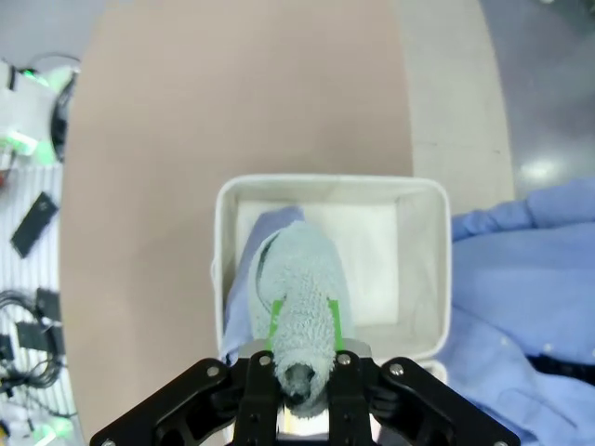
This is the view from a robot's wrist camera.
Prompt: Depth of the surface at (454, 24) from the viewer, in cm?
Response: about 155.7 cm

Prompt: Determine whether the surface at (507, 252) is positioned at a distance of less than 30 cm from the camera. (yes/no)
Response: no

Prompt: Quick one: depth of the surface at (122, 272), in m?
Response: about 0.476 m

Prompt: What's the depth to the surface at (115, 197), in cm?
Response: about 47.9 cm

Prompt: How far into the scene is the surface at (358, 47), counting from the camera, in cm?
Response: about 53.7 cm

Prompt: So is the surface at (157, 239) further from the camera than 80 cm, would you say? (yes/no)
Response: no

